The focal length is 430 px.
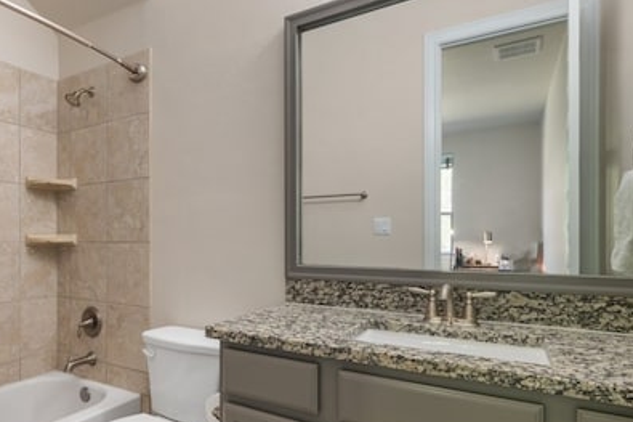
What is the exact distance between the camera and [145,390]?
1.89m

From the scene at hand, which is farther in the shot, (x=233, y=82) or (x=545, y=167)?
(x=233, y=82)

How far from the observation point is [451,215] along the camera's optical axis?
1454mm

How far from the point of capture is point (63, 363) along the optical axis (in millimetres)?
2118

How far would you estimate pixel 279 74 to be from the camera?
1709 mm

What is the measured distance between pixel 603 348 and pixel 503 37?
911 millimetres

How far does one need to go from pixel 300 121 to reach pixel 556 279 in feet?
3.16

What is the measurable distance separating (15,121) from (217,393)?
1.72 meters

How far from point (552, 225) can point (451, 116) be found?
439 millimetres

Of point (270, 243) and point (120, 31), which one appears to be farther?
point (120, 31)

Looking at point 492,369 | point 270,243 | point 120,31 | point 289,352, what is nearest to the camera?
point 492,369

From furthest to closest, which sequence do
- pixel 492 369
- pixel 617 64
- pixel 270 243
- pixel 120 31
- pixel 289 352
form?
pixel 120 31, pixel 270 243, pixel 617 64, pixel 289 352, pixel 492 369

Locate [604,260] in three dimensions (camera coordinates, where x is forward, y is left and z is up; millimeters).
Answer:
(1286, -748, -142)

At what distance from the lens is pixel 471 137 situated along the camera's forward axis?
145 centimetres

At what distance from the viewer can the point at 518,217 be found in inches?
54.5

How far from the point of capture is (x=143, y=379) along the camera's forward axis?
1.88 metres

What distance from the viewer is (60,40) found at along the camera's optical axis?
7.39ft

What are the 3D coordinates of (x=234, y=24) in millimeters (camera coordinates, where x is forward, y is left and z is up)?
(1800, 356, 763)

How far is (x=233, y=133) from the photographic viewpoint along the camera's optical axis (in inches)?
70.2

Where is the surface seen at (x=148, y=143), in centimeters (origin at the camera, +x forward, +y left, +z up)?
(195, 81, 32)

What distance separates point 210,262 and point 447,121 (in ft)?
3.45

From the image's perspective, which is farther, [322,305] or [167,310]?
[167,310]

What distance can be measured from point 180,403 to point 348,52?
1473 mm
